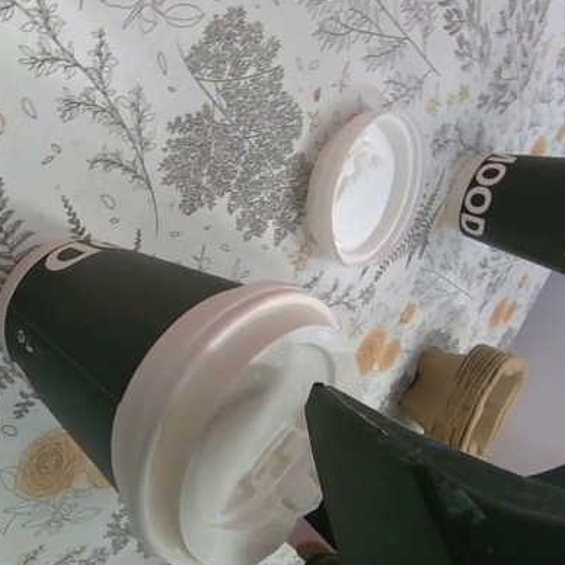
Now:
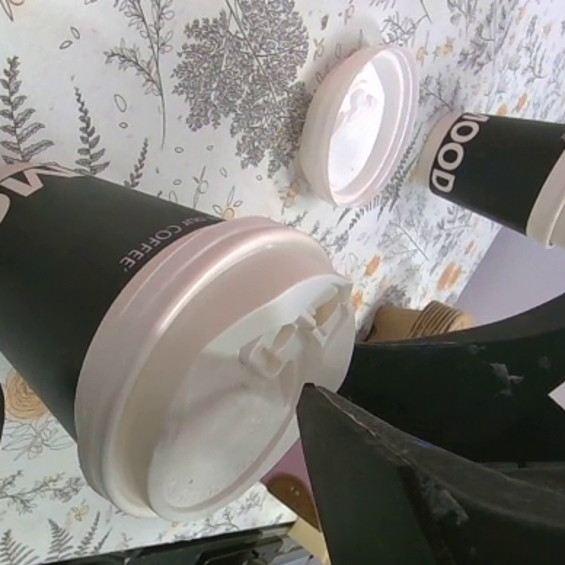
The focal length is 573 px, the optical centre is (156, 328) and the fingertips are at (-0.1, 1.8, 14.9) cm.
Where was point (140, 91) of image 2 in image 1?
[127, 187]
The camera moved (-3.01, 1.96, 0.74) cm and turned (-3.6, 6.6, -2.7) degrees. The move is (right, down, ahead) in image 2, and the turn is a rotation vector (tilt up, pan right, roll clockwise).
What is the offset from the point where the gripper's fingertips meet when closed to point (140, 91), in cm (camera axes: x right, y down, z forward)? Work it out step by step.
Same point in image 1: (127, 187)
Lens distortion: small
Without the rotation = (127, 187) rotated by (3.6, -6.6, 2.7) degrees = (67, 143)
Disparity in x = 67 − 140 = -73 px
Pixels from centre = 67 − 156 = -89 px
Depth = (focal length × move right − pixels from centre × move ahead) ÷ disparity = (573 × (-3.01) − (-89) × 0.74) ÷ (-73) = (-1724.73 − (-65.86)) ÷ (-73) = -1658.87 ÷ (-73) = 22.7 cm
Right of the camera = (x − centre x) × depth ÷ focal length = (140 − 156) × 22.7 ÷ 573 = -0.6 cm
Down from the camera = (y − centre y) × depth ÷ focal length = (91 − 328) × 22.7 ÷ 573 = -9.4 cm
Offset = (right, down, depth) − fingertips = (-0.6, -9.4, 22.7) − (-0.1, 1.8, 14.9) = (-0.5, -11.2, 7.8) cm
Between the fingers? no
